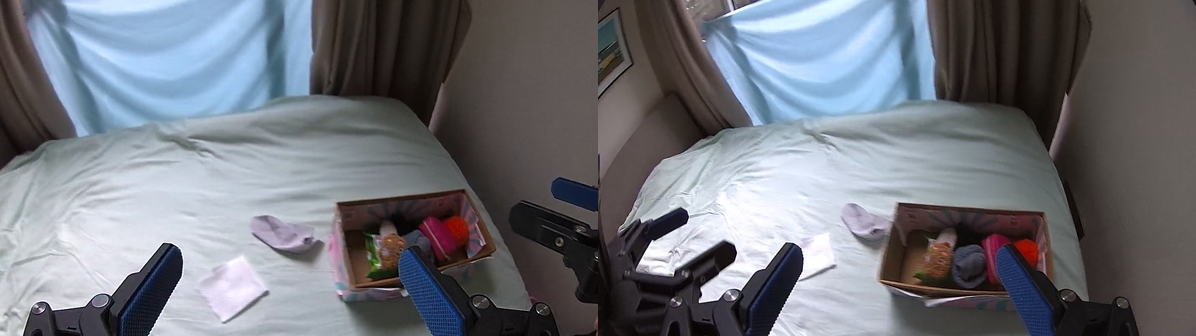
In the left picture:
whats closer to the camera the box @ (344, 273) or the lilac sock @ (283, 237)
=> box
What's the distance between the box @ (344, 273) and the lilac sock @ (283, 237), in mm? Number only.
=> 172
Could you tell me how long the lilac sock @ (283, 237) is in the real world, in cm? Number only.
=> 14.9
